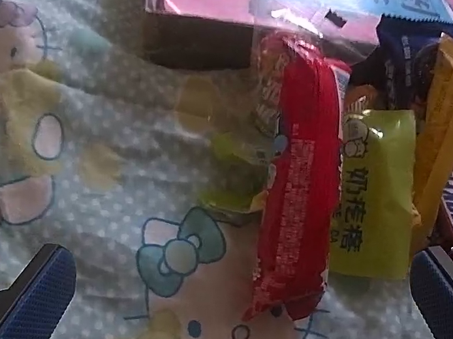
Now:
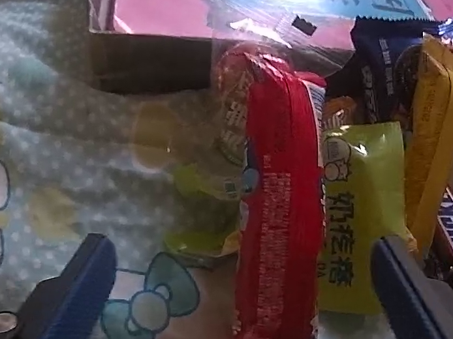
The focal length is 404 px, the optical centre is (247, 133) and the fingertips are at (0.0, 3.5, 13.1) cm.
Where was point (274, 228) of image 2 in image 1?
[297, 187]
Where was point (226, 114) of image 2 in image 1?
[262, 90]
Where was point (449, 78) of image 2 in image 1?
out of view
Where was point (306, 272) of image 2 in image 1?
[321, 231]
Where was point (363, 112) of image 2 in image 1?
[383, 100]
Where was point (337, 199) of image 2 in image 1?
[354, 173]
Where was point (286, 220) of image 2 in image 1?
[307, 183]
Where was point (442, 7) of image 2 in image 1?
out of view
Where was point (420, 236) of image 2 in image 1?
[424, 214]
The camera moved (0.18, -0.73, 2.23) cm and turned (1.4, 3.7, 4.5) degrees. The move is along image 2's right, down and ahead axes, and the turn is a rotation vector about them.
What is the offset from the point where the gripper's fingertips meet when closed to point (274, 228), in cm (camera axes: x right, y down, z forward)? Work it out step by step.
Match in image 1: (297, 187)
Lens distortion: too large to triangulate
Estimated depth ≈ 11.8 cm
Right of the camera = (x − centre x) × depth ÷ focal length = (274 − 247) × 11.8 ÷ 404 = 0.8 cm
Down from the camera = (y − centre y) × depth ÷ focal length = (228 − 133) × 11.8 ÷ 404 = 2.8 cm
From the fingertips = (right, down, depth) − fingertips = (0.8, 2.8, 11.8) − (0.0, 3.5, 13.1) = (0.8, -0.7, -1.3) cm
If I closed now, would that point be between the fingertips? yes
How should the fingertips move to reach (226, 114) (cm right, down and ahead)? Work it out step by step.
Match in image 1: (262, 90)
Lens distortion: small
Without the rotation = (262, 90) rotated by (-1.4, -3.7, -4.5) degrees = (233, 100)
Shift in y = 100 − 114 = -14 px
Pixels from centre = 100 − 133 = -33 px
Depth = (focal length × move down − pixels from centre × move ahead) ÷ shift = (404 × (-0.73) − (-33) × 2.23) ÷ (-14) = (-294.92 − (-73.59)) ÷ (-14) = -221.33 ÷ (-14) = 15.8 cm
Right of the camera = (x − centre x) × depth ÷ focal length = (226 − 247) × 15.8 ÷ 404 = -0.8 cm
Down from the camera = (y − centre y) × depth ÷ focal length = (114 − 133) × 15.8 ÷ 404 = -0.7 cm
From the fingertips = (right, down, depth) − fingertips = (-0.8, -0.7, 15.8) − (0.0, 3.5, 13.1) = (-0.8, -4.2, 2.7) cm
If I closed now, would that point be between the fingertips? no
